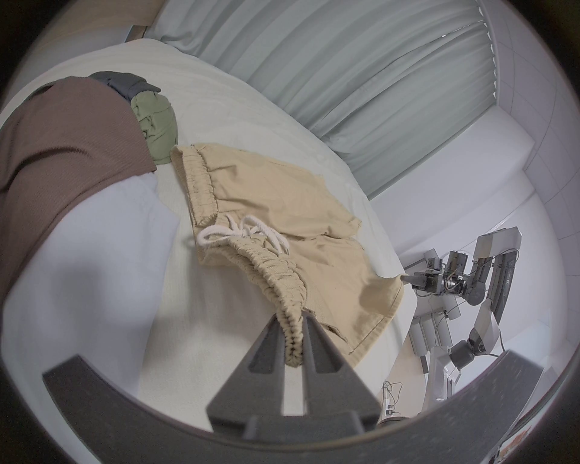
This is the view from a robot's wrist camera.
Between pixel column 171, row 112 and pixel column 186, row 314, the one lying at greater depth is pixel column 171, row 112.
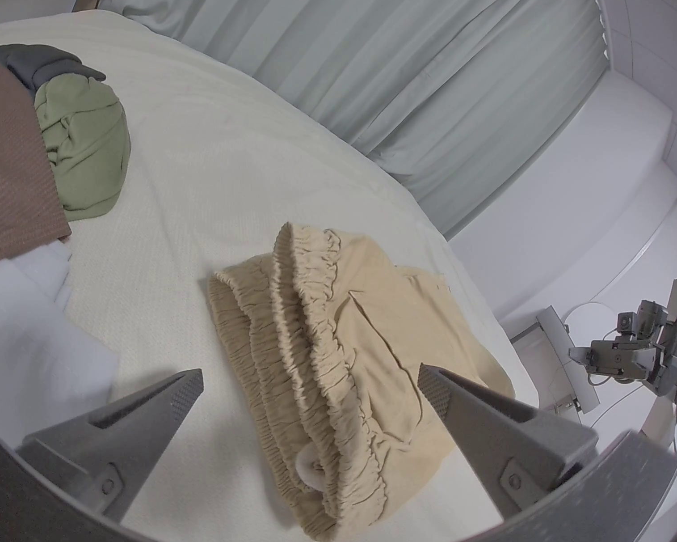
Between pixel column 507, row 196 and pixel column 465, row 134, the one lying at greater depth is pixel column 507, row 196.
